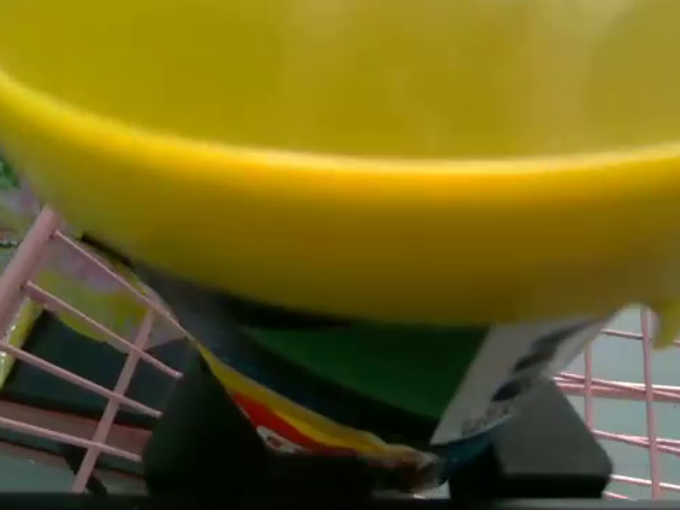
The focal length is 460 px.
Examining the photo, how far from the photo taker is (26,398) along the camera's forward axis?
0.365 m

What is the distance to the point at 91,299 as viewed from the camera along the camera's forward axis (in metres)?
0.291

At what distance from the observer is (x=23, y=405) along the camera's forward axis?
365mm

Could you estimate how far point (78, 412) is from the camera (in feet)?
1.148

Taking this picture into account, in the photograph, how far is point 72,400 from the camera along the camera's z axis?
1.165ft
